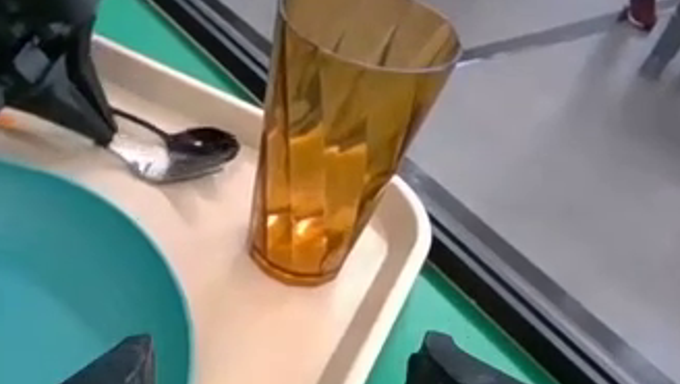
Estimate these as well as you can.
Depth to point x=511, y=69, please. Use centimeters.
Somewhere near 266.8 centimeters.
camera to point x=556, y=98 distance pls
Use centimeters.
I'd say 258.6 centimeters.
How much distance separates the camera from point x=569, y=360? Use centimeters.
Approximately 40.6 centimeters.
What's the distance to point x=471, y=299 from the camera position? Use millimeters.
About 440 millimeters from the camera.
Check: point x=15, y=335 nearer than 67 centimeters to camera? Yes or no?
Yes.
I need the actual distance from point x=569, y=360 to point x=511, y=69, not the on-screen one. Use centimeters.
Close to 237.3 centimeters.
